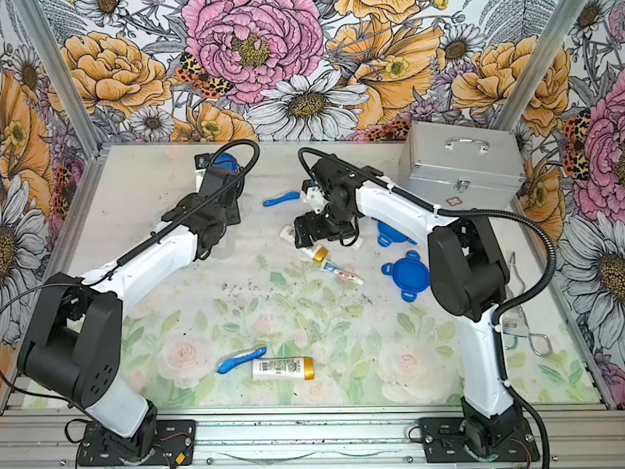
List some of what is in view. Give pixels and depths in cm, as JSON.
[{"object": "aluminium front rail", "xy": [352, 460], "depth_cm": 74.7}]
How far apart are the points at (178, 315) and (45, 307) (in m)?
0.471
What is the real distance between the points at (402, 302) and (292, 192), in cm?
38.7
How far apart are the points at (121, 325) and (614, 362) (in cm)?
94.9
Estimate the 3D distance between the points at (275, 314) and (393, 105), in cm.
65.3
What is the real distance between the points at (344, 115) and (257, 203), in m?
0.361
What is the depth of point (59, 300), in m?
0.460
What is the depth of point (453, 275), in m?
0.557
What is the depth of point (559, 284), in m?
1.006
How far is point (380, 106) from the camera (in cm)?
118.1
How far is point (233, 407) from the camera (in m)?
0.801
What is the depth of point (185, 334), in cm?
88.4
